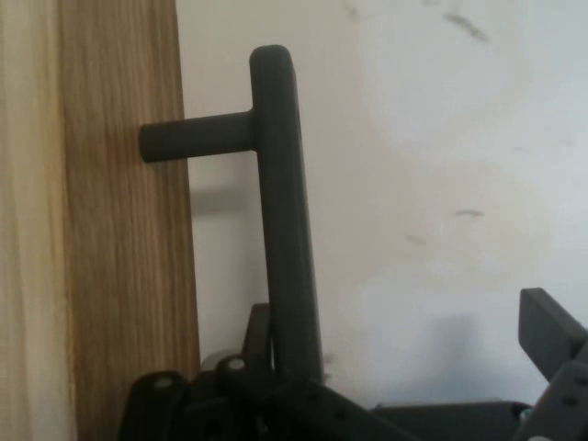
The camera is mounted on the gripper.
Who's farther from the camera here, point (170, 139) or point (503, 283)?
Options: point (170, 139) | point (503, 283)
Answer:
point (503, 283)
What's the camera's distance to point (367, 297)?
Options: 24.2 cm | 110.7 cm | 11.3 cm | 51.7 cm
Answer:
24.2 cm
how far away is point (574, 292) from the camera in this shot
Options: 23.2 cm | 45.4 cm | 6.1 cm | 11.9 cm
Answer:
23.2 cm
